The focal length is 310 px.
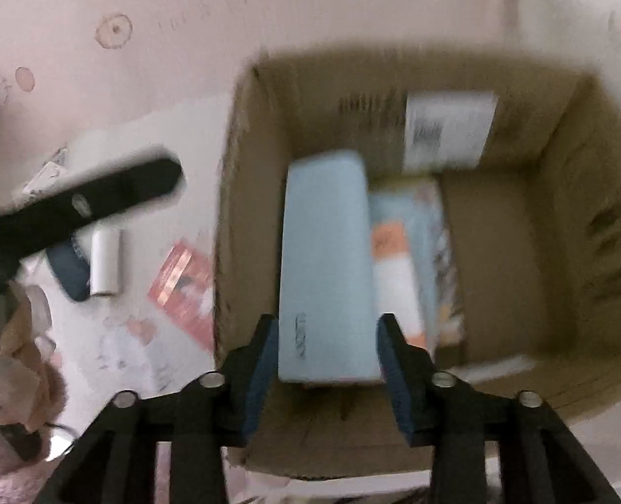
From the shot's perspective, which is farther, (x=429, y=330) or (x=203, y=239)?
(x=203, y=239)

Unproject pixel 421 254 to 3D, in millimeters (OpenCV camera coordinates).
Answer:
(93, 3, 244)

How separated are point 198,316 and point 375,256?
8.87 inches

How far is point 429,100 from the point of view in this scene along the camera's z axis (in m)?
0.20

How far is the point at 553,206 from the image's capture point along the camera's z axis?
0.24 meters

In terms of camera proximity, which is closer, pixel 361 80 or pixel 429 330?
pixel 361 80

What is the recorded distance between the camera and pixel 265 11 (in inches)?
12.78

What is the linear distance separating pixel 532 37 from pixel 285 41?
0.34 meters

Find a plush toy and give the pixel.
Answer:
(22, 353)

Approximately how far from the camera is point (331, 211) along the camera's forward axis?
20.3cm

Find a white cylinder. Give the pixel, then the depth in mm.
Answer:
[105, 264], 353 mm

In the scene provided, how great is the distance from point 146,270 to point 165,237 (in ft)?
0.17

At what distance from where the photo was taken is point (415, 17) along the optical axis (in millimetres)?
298

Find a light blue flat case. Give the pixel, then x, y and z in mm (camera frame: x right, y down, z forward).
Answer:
(323, 264), at (8, 8, 191)

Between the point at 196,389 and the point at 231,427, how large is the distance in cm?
1.5

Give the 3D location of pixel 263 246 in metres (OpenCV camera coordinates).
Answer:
(-0.029, -0.003, 0.184)

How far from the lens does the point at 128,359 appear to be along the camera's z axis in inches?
13.36

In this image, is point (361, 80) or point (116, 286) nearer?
point (361, 80)

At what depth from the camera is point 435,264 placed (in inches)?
11.22

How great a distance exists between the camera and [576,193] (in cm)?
20.1

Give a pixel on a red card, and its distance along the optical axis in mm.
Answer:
(180, 283), 347 mm
